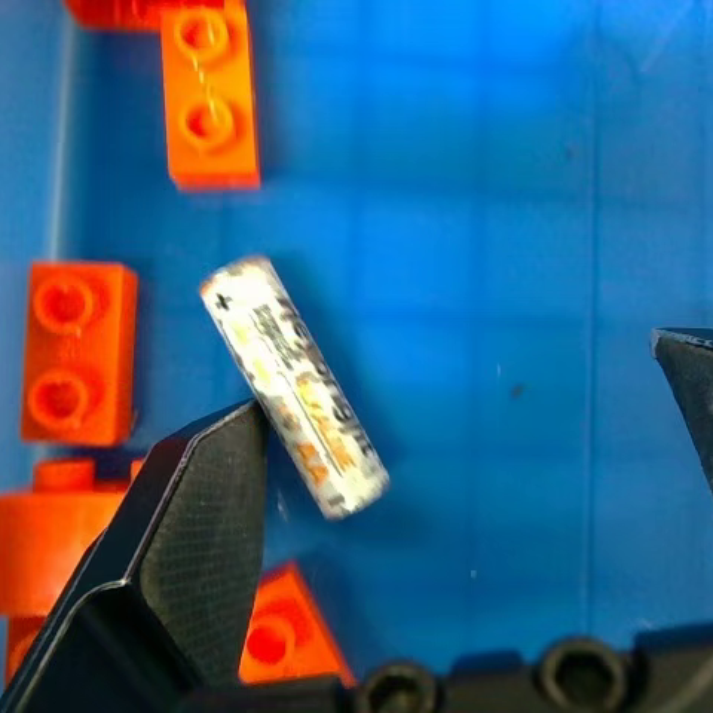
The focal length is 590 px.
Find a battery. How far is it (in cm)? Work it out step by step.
Location: (272, 348)
Opposite edges: (227, 266), (362, 507)
Span in the image = √((362 - 227)² + (507 - 266)²) = 276 px
Real span ≈ 4.9 cm
Depth = focal length × real span / span in the image = 590 × 4.9 / 276 = 10.5 cm
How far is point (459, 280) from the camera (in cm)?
12.2
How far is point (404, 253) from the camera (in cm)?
12.1
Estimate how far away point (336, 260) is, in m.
0.119
